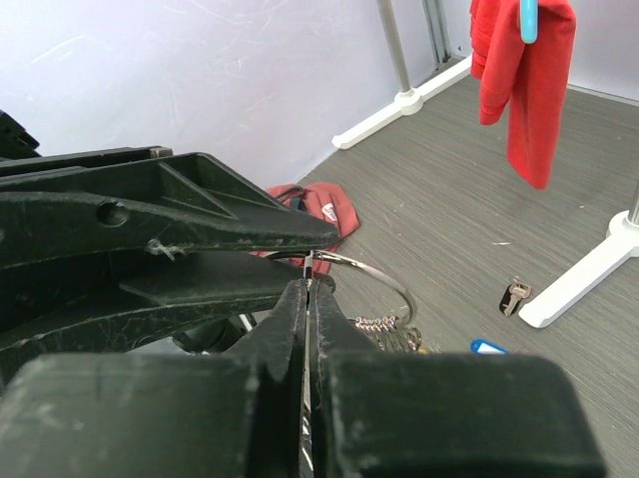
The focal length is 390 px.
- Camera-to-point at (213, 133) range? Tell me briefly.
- It's about 30.8 inches away.
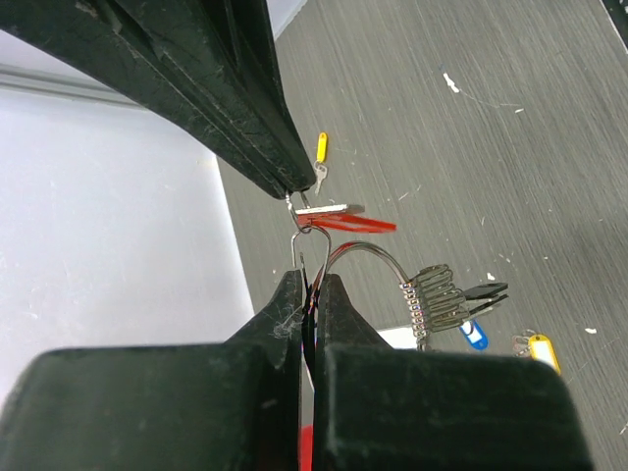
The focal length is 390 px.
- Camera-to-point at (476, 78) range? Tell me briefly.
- It's about 17.1 inches away.
